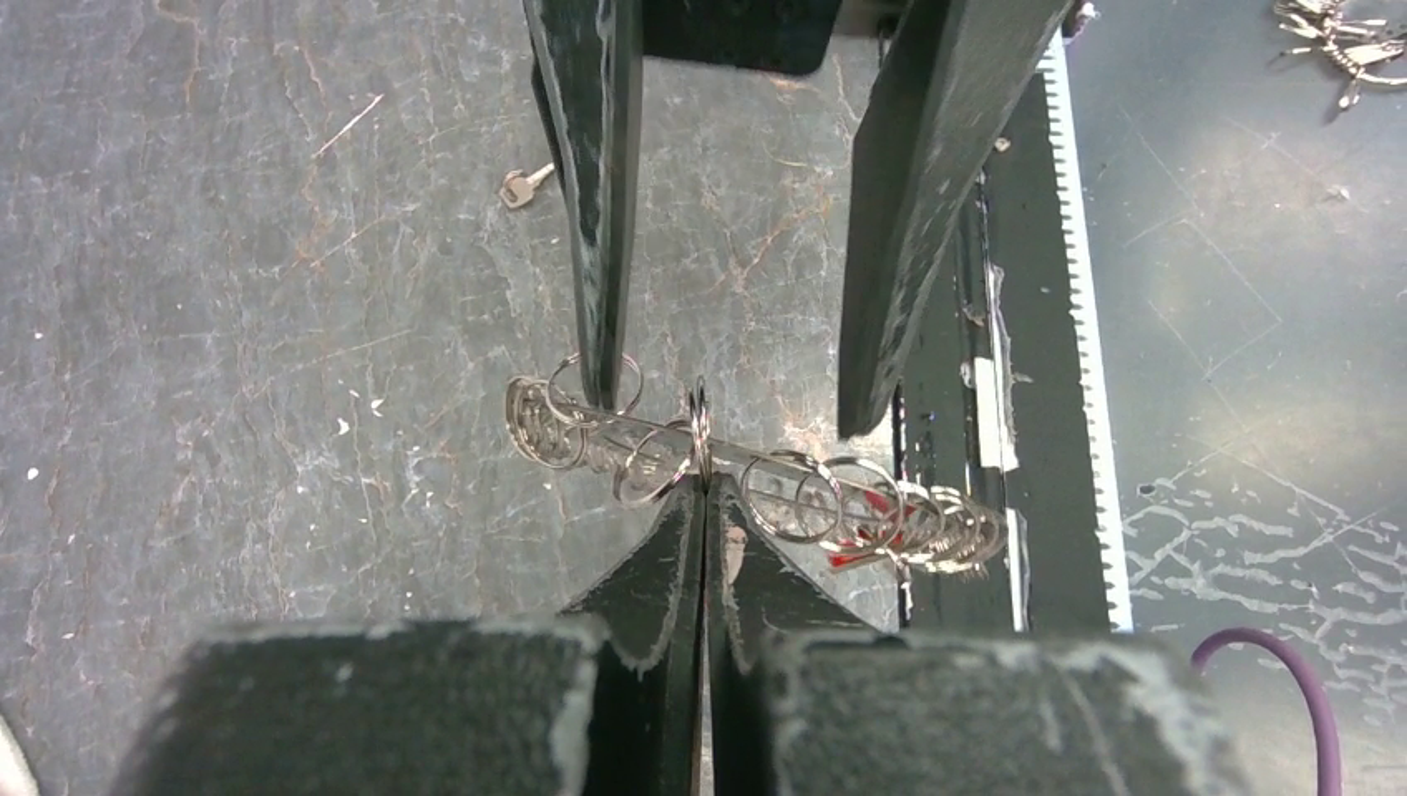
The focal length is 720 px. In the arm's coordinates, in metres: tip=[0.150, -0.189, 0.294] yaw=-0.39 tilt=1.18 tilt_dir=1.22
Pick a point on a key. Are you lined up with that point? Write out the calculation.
Key: at (530, 186)
Going straight down, the gripper lands at: (750, 575)
Gap right in the picture: about -0.149 m
Gap up in the picture: about 0.264 m
Picture right, in the arm's axes = (cos(yaw), sin(yaw)) = (cos(-0.39), sin(-0.39)) = (0.925, -0.380)
Picture up, in the arm's axes = (-sin(yaw), cos(yaw)) = (0.380, 0.925)
Move = gap right * picture right + gap up * picture up = -0.149 * (0.925, -0.380) + 0.264 * (0.380, 0.925) = (-0.038, 0.301) m
Target = tip + move = (0.150, -0.189) + (-0.038, 0.301) = (0.112, 0.112) m
Distance to move = sqrt((-0.038)^2 + 0.301^2) = 0.303 m
Lined up (within 0.02 m)? 0.303 >= 0.02, so no
